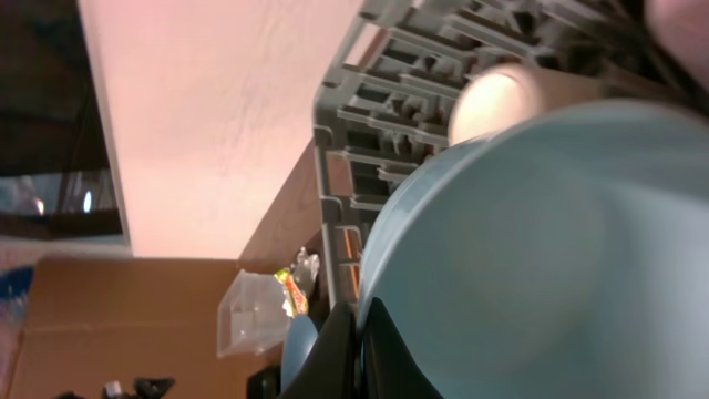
[INFO] nearer the camera, the spot at (177,24) or the spot at (16,217): The spot at (177,24)
[INFO] less depth (the spot at (202,364) vs the spot at (540,38)): The spot at (540,38)
[INFO] closest between the spot at (27,233) and the spot at (402,345): The spot at (402,345)
[INFO] the spot at (265,255) distance from viewpoint: 0.99 metres
[INFO] line length the spot at (540,38) to the spot at (202,364): 1.33 metres
